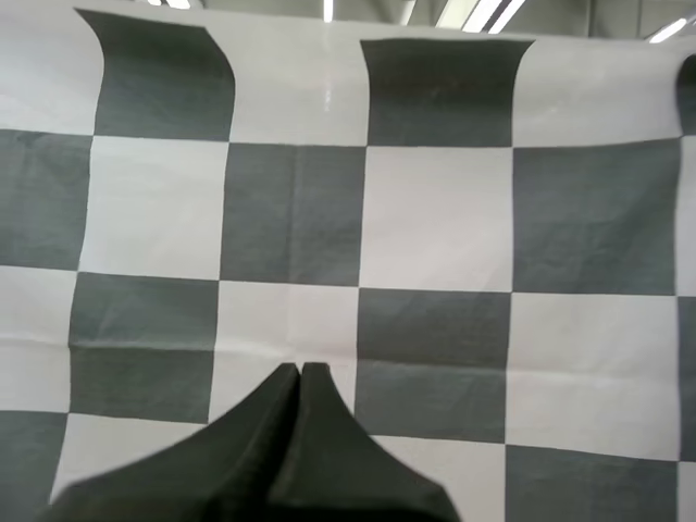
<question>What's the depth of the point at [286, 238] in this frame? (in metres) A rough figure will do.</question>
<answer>Roughly 0.46m.</answer>
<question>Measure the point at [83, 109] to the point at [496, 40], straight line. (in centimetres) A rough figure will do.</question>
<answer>Roughly 47cm.</answer>
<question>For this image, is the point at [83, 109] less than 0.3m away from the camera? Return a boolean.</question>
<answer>False</answer>
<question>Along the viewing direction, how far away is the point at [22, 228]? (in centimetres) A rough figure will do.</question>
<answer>Roughly 46cm.</answer>
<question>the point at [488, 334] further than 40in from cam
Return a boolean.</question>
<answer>False</answer>
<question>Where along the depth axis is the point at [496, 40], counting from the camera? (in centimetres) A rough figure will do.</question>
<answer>Roughly 45cm.</answer>
